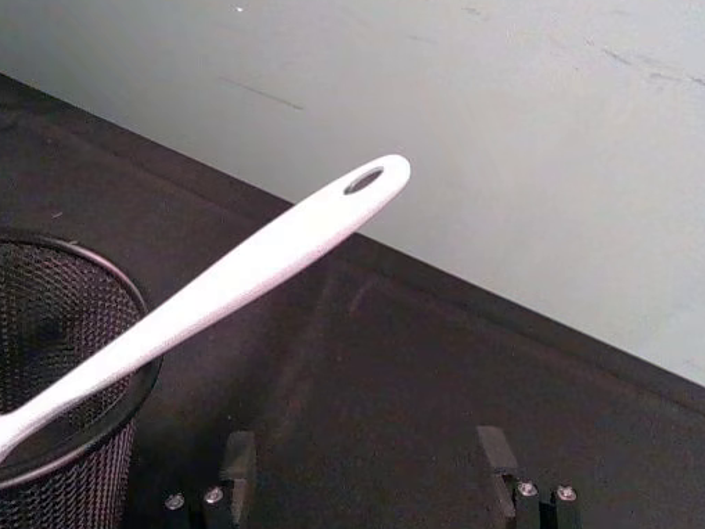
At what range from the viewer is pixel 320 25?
64.2 centimetres

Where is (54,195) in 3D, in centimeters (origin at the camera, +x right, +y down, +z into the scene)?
(-19.3, -4.4, 34.3)

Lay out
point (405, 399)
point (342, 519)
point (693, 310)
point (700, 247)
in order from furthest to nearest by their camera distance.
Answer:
point (693, 310) → point (700, 247) → point (405, 399) → point (342, 519)

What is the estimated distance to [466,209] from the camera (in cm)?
71.4

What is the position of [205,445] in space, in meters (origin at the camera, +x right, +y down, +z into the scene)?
(-0.068, 0.083, 0.250)

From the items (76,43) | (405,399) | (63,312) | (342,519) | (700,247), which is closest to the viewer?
(63,312)

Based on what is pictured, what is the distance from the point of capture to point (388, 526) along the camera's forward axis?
24.8cm

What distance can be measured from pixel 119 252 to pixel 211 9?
469mm

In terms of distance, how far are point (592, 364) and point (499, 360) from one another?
7.2 centimetres

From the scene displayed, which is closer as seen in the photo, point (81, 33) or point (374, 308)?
point (374, 308)

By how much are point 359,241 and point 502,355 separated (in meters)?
0.126

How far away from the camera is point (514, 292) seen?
2.492ft

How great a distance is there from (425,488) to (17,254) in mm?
206

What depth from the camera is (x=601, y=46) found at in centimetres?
57.2

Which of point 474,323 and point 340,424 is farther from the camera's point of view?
point 474,323

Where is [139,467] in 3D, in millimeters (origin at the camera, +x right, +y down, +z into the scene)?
(-92, 88, 234)

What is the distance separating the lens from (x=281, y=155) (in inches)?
29.55

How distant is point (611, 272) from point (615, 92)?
229 millimetres

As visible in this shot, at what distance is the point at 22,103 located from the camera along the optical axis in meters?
0.409

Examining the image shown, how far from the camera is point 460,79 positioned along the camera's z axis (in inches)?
24.81

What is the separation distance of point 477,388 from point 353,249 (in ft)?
0.422

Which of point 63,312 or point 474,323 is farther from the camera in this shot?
point 474,323

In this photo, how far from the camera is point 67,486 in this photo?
0.422 ft
